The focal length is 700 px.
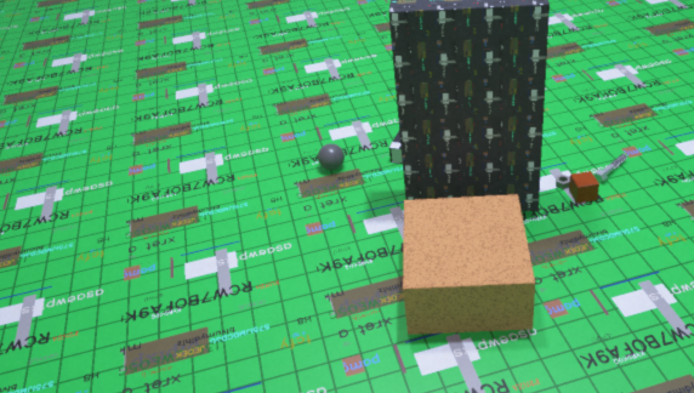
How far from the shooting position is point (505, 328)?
77.2 cm

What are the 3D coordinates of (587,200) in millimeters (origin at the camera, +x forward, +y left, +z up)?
(922, -324, -6)

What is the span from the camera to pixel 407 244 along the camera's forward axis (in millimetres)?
796

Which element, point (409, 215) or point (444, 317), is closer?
point (444, 317)

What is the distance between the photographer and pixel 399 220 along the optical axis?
3.097 ft

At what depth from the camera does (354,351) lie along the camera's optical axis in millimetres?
781

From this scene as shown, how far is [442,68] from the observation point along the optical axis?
806 mm

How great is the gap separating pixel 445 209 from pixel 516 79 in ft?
0.57

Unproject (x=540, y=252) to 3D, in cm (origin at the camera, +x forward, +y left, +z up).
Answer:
(86.1, -24.1, -7.1)

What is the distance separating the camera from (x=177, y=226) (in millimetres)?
993

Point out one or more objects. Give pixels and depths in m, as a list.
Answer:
- ball [330, 157]: 1.025 m
- box [466, 266]: 0.756 m
- block [584, 187]: 0.907 m

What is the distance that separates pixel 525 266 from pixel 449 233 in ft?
0.32

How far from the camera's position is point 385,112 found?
116.3cm

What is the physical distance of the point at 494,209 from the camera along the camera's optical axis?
0.82m

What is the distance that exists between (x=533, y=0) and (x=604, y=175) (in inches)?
12.10

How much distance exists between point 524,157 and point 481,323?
228 millimetres
